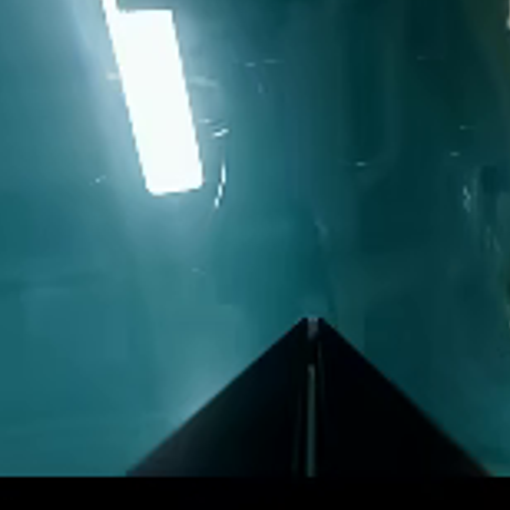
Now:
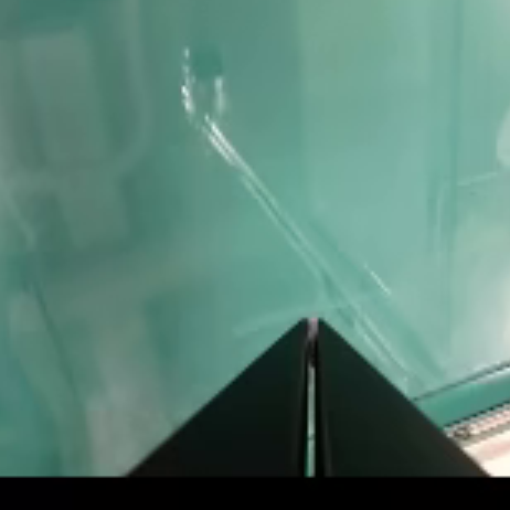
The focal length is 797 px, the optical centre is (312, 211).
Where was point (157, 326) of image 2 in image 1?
out of view
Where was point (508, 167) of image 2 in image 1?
out of view
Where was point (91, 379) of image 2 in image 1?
out of view
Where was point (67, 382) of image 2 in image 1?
out of view
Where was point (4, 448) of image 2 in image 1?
out of view
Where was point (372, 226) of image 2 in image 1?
out of view
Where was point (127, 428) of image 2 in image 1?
out of view
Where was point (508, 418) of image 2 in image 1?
out of view
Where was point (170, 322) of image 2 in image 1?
out of view
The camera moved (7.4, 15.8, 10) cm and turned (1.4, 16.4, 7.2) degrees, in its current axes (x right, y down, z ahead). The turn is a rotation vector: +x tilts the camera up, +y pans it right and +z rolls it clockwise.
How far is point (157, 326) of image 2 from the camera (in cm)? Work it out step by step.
Same point in image 1: out of view, so can't triangulate
Estimated depth: about 34.3 cm
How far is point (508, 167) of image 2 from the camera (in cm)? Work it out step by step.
Same point in image 1: out of view, so can't triangulate
Estimated depth: about 37.7 cm
